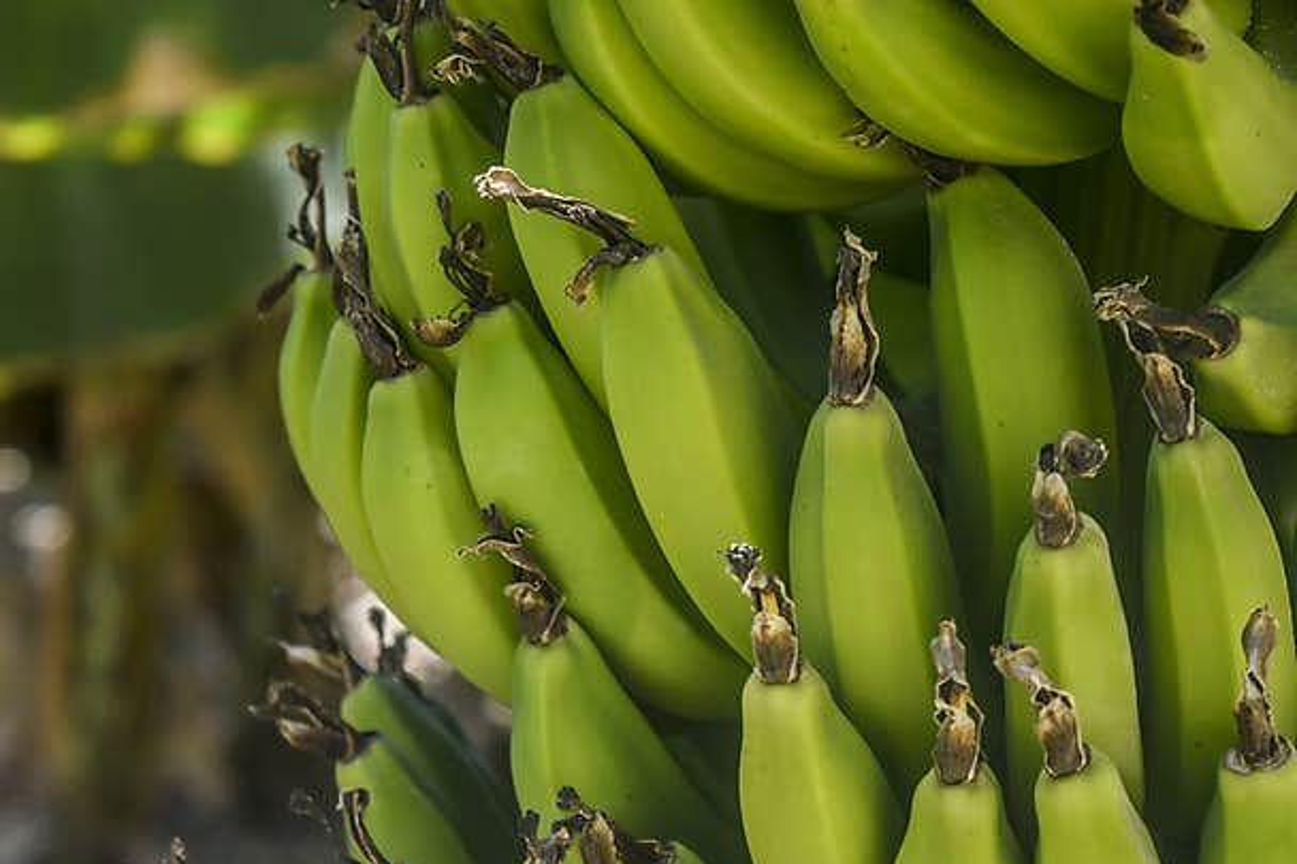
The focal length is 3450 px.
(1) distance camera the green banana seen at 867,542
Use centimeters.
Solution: around 78.6 centimeters
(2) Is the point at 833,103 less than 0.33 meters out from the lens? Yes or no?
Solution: no
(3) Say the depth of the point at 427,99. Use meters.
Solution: around 0.848 meters
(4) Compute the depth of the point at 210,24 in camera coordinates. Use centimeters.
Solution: around 192.2 centimeters
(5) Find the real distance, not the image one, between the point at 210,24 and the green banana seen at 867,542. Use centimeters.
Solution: around 120.2 centimeters
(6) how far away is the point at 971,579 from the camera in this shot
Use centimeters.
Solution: around 82.6 centimeters
